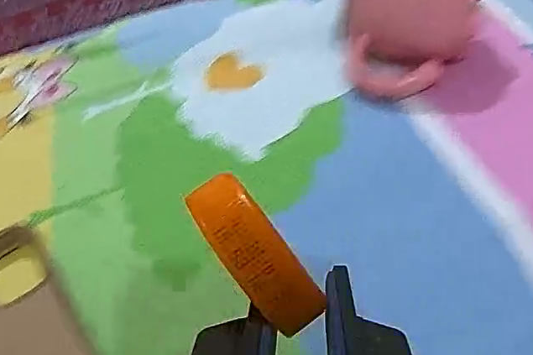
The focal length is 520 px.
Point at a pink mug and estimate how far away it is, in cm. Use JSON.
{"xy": [414, 1], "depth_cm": 26.1}
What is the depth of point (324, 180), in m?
0.241
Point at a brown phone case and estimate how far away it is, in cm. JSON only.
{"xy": [27, 352], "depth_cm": 18.1}
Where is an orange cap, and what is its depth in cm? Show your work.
Position in the image: (241, 235)
Endpoints: (203, 184), (307, 324)
Span in pixels = √((307 − 203)² + (324 − 184)²) = 174 px
True span ≈ 3.5 cm
Distance from the camera = focal length × true span / span in pixels = 520 × 3.5 / 174 = 10.5 cm
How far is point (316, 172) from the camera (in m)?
0.246
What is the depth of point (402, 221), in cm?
22.0
